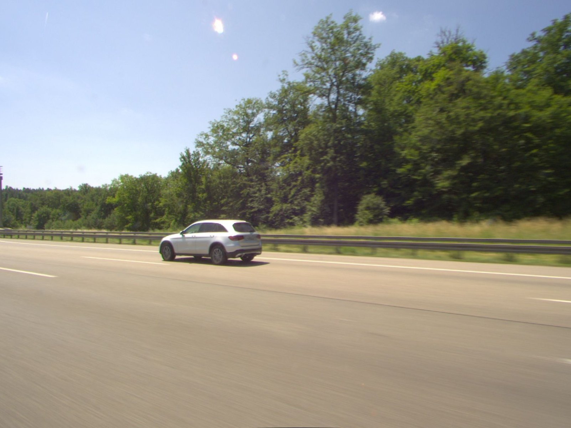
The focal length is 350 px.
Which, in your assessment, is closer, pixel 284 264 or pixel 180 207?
pixel 284 264

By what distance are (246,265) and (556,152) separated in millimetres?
27735

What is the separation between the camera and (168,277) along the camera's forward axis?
1016 cm

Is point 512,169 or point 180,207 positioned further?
point 180,207

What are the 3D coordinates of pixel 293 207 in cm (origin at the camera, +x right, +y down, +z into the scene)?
(114, -81, 4936)

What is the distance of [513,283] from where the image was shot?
905 centimetres

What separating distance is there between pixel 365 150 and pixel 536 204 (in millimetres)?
19258

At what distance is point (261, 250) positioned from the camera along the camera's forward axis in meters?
12.4

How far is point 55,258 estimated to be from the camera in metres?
16.1

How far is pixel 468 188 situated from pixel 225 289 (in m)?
27.6

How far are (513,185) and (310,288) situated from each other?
2717 centimetres

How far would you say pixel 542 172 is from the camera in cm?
2829

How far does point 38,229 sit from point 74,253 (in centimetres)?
2456

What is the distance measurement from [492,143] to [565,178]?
8.26 meters

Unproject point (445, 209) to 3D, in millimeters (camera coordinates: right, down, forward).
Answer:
(14685, -377, 31776)

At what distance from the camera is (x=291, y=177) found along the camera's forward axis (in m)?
52.9

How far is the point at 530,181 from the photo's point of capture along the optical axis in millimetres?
28437

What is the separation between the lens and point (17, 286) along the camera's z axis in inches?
347

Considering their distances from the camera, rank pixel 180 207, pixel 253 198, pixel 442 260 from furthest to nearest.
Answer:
pixel 180 207 → pixel 253 198 → pixel 442 260

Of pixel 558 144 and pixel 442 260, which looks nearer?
pixel 442 260

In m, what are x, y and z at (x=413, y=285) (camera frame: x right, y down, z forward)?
(3.26, 1.74, 8.77)

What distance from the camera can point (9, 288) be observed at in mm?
8507

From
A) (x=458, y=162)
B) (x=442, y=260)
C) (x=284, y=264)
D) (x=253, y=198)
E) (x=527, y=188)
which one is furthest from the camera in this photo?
(x=253, y=198)
